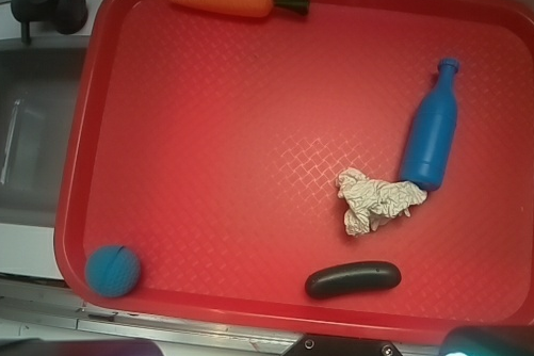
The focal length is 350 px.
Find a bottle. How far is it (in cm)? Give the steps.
Position in the image: (433, 132)
Endpoints: (414, 117), (455, 128)
Span in pixels = sqrt((455 - 414)^2 + (128 - 117)^2) = 42 px
Actual span ≈ 3.3 cm
Distance from the camera = focal length * actual span / span in pixels = 350 * 3.3 / 42 = 27.5 cm
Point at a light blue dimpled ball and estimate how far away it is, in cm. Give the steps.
Position in the image: (113, 270)
Endpoints: (85, 271), (140, 271)
Span in pixels = 140 - 85 = 55 px
Actual span ≈ 4.0 cm
Distance from the camera = focal length * actual span / span in pixels = 350 * 4.0 / 55 = 25.5 cm
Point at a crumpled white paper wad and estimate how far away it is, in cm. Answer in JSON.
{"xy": [376, 197], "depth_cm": 25.6}
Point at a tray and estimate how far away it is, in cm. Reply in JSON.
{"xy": [237, 130], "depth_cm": 29.7}
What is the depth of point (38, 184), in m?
0.300
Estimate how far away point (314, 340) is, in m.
0.269
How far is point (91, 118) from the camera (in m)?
0.294
